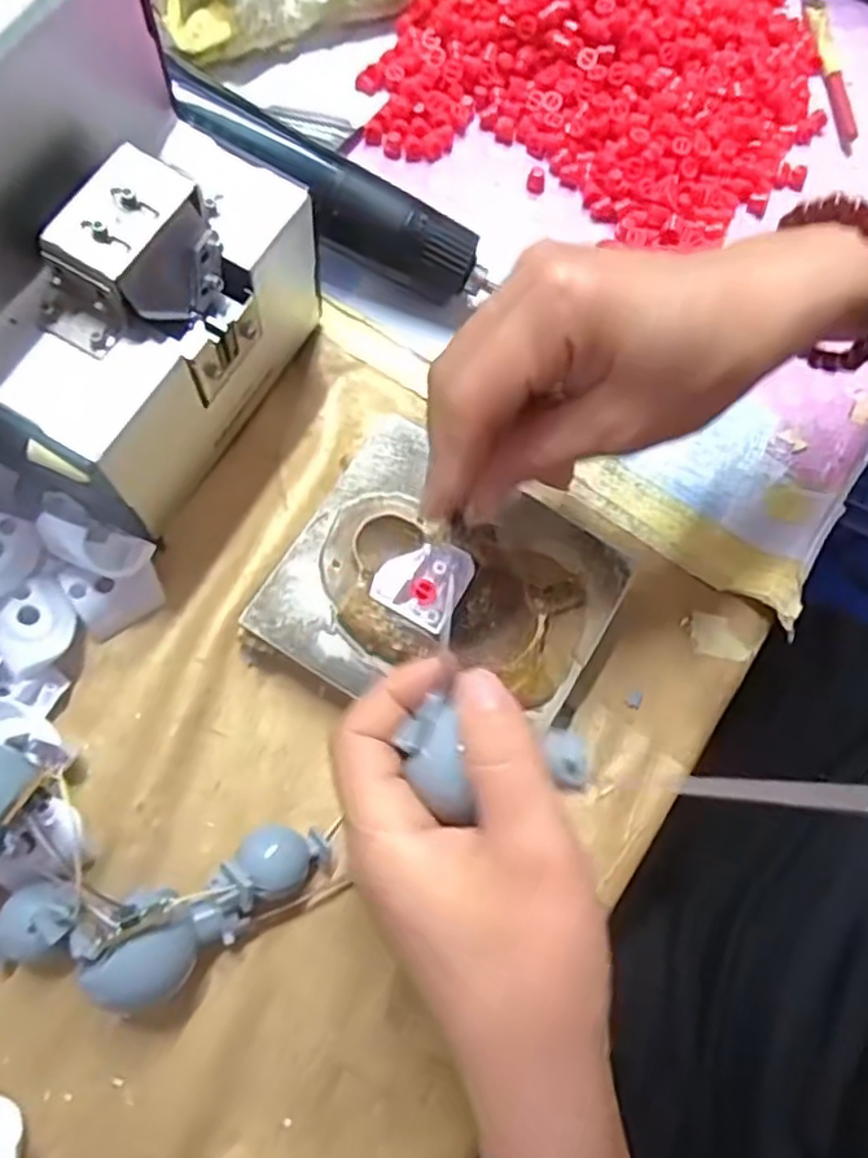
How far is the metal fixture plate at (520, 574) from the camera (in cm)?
29.9
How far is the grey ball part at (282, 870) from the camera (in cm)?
26.8
